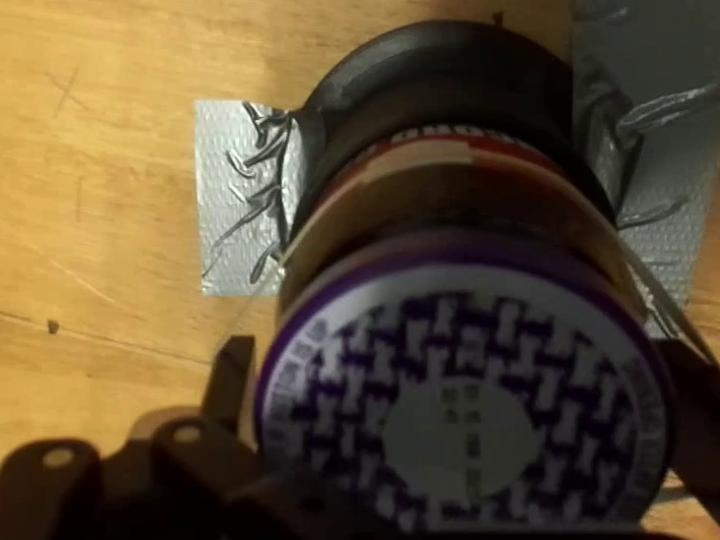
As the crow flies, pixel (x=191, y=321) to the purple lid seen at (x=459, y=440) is 17.4 cm.
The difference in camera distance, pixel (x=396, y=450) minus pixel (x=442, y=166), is -2.1 cm.
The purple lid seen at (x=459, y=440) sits 11.3 cm from the camera.
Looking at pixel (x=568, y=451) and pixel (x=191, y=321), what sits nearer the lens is pixel (x=568, y=451).
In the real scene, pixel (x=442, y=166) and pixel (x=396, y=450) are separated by 5.3 cm, point to point.
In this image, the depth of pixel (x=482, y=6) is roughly 21.7 cm.
